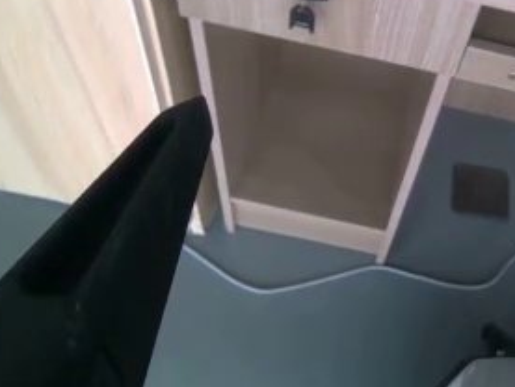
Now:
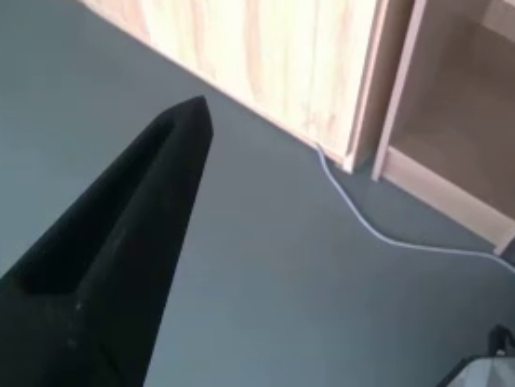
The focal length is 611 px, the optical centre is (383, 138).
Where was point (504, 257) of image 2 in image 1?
[389, 263]
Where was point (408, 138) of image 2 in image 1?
[249, 180]
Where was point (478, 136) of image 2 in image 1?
[322, 153]
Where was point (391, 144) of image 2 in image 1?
[233, 195]
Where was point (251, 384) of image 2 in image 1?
out of view
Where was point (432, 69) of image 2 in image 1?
[249, 105]
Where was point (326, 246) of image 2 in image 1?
[200, 323]
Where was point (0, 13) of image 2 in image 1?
out of view
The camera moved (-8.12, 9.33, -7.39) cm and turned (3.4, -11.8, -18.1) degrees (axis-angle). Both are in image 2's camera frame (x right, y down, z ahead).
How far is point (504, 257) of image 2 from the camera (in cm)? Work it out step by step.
In image 1: (389, 263)
Lens distortion: small
Without the rotation = (389, 263) rotated by (-3.4, 11.8, 18.1) degrees = (469, 319)
Parallax in y = 319 - 257 = 62 px
Pixels from centre = 319 - 138 = 181 px
Depth = (focal length * move down - pixels from centre * move ahead) / parallax = (611 * 9.33 - 181 * (-7.39)) / 62 = (5700.63 - (-1337.59)) / 62 = 7038.22 / 62 = 113.5 cm
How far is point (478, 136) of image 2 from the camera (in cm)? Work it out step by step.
In image 1: (322, 153)
Lens distortion: small
Without the rotation = (322, 153) rotated by (-3.4, 11.8, 18.1) degrees = (439, 189)
Parallax in y = 189 - 136 = 53 px
Pixels from centre = 189 - 138 = 51 px
Depth = (focal length * move down - pixels from centre * move ahead) / parallax = (611 * 9.33 - 51 * (-7.39)) / 53 = (5700.63 - (-376.89)) / 53 = 6077.52 / 53 = 114.7 cm
